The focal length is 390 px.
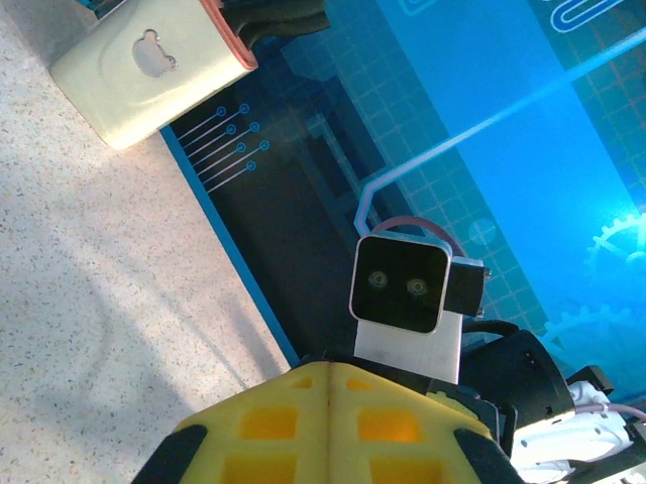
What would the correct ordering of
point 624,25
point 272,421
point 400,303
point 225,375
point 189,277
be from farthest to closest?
point 624,25, point 189,277, point 225,375, point 400,303, point 272,421

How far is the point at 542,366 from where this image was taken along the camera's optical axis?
0.741ft

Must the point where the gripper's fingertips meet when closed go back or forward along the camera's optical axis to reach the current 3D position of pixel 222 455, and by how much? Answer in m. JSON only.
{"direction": "back", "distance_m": 0.035}

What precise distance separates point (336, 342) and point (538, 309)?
343mm

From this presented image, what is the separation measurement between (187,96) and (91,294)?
0.26 meters

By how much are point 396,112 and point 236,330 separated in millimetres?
426

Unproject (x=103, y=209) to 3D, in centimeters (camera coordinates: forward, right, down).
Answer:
(42.4, -23.9, -3.5)

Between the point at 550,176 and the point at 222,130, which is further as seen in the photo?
the point at 222,130

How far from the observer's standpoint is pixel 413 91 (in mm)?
638

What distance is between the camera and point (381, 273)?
0.593 ft

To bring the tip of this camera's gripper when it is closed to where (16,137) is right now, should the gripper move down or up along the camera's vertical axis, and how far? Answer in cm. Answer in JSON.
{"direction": "up", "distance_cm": 13.2}

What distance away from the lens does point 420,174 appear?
0.65 metres

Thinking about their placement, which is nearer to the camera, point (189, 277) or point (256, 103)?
point (189, 277)

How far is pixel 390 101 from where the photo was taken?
0.65 meters

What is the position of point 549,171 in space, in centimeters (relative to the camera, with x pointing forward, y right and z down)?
(61.8, 35.9, -11.0)

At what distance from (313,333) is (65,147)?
471 mm

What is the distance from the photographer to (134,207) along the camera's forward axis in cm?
47.7

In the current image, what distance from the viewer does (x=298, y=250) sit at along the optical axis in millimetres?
699

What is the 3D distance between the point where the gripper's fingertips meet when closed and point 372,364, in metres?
0.09

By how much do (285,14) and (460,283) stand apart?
442mm

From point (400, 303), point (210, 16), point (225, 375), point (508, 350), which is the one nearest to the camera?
point (400, 303)

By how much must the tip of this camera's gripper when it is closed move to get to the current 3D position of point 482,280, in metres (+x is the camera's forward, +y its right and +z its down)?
(0.081, 0.070, -0.017)

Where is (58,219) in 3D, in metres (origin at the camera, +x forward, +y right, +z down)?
(0.361, -0.246, -0.021)

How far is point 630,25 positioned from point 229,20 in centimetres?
57.8

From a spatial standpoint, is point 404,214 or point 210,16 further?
point 404,214

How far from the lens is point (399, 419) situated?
0.229 feet

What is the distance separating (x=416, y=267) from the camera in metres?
0.18
